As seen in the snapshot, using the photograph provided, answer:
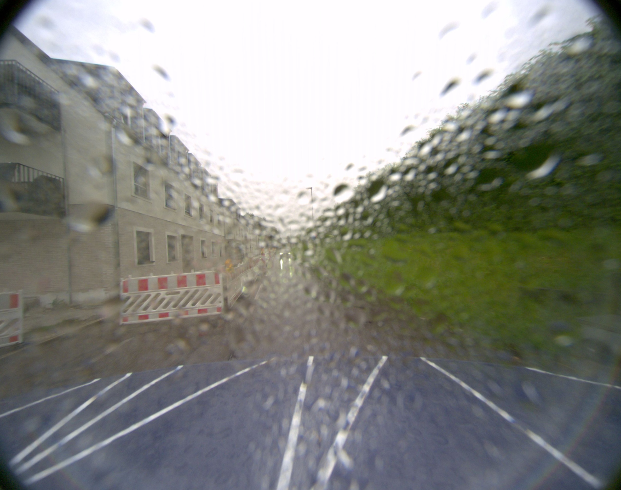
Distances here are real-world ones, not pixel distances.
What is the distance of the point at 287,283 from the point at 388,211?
760 cm

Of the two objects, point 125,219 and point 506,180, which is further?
point 125,219

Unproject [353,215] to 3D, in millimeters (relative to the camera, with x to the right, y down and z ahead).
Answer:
(3534, -2667, 18484)

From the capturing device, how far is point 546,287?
4.00 m

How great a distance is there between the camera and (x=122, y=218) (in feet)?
26.8

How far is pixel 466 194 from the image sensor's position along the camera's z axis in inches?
309

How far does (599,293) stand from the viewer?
3.40m

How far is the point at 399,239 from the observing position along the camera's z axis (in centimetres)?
1107

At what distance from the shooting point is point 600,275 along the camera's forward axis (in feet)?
12.0

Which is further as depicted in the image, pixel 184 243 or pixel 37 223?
pixel 184 243

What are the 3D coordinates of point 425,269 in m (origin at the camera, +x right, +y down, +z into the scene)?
(3.57, 0.69, 6.85)

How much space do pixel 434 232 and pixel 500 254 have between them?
4370 mm

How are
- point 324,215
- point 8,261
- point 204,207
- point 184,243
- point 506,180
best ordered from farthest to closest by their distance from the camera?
point 324,215 → point 204,207 → point 184,243 → point 8,261 → point 506,180

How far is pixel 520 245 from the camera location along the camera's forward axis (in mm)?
5688

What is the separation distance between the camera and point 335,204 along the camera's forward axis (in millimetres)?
26921

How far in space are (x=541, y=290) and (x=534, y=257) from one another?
1.35 metres

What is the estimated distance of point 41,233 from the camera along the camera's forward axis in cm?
712

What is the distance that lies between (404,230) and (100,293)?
556 inches

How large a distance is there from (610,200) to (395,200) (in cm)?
801

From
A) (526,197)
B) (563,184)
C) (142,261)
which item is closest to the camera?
(563,184)

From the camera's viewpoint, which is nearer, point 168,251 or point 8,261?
point 8,261

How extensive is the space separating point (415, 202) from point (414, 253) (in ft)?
11.4

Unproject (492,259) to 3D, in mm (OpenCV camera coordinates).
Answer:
(4515, 294, 5456)
